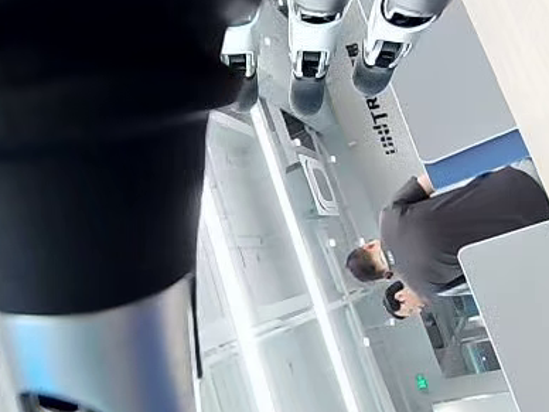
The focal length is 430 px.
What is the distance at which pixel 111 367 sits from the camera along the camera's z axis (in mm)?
65

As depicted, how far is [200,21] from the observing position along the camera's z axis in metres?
0.060

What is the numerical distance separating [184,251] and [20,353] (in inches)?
1.18

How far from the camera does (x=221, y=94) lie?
0.214 ft

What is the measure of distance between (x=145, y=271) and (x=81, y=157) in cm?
1.9

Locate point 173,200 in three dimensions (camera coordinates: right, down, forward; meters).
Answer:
(-0.016, -0.001, 0.064)

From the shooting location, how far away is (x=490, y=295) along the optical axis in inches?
46.41

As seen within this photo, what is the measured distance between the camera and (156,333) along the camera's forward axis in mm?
67

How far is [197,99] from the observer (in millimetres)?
61

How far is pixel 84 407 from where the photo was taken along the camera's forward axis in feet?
0.212

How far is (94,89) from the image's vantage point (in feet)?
0.170

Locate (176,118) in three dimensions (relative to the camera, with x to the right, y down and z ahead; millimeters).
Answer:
(-14, -12, 60)

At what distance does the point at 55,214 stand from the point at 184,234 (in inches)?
0.78

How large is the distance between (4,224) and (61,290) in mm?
12

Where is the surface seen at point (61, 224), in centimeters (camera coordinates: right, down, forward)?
(-2.9, 0.2, 5.6)

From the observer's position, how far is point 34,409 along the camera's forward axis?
0.214 feet
